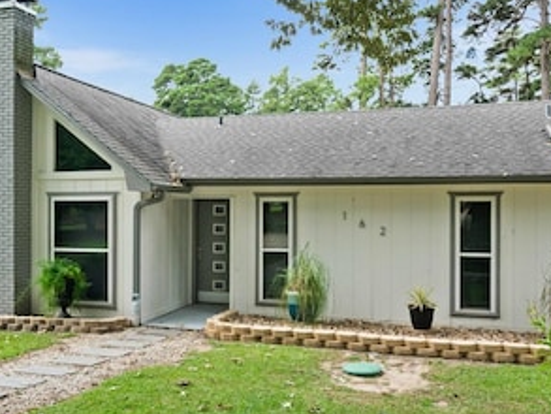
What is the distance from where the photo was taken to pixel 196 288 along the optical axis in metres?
11.6

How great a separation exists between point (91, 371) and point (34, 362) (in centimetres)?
92

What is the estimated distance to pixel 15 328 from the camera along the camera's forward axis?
921 cm

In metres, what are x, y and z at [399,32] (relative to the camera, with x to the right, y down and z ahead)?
(1.33, -1.88, 6.57)

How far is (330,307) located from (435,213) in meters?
2.23

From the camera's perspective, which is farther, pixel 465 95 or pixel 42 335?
pixel 465 95

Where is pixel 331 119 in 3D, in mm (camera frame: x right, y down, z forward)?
(1117, -1768, 12199)

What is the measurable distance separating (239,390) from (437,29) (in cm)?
1790

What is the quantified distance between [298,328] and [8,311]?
4711 mm

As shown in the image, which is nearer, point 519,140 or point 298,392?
point 298,392

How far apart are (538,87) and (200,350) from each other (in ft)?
66.6

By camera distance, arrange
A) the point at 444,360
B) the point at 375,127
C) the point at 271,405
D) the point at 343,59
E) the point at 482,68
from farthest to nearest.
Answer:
the point at 482,68, the point at 343,59, the point at 375,127, the point at 444,360, the point at 271,405

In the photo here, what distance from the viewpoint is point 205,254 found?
1156cm

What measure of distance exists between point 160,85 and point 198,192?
25.3 metres

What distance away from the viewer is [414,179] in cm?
895

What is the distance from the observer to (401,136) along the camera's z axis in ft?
35.3

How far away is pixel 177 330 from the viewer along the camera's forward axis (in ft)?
30.0

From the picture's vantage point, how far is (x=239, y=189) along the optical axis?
1011 centimetres

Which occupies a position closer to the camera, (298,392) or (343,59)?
(298,392)

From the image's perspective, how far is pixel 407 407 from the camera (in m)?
5.55

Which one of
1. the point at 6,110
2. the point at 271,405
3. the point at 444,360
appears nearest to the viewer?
the point at 271,405

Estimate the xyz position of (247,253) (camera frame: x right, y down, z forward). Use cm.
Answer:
(-49, 77, 1008)

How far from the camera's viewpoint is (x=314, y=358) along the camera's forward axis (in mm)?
7509
